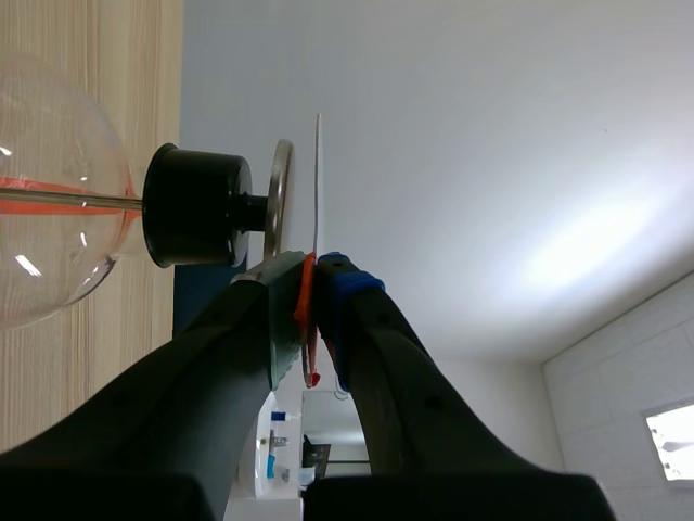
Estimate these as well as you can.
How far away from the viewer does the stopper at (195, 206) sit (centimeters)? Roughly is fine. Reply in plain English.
The camera is separated from the stopper at (195, 206) by 12cm.

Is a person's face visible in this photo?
No, there is no face in view.

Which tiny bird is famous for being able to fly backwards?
The hummingbird

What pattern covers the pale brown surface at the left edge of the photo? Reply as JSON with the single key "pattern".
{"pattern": "wood grain"}

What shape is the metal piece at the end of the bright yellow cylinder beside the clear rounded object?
A ring, but the cylinder is black.

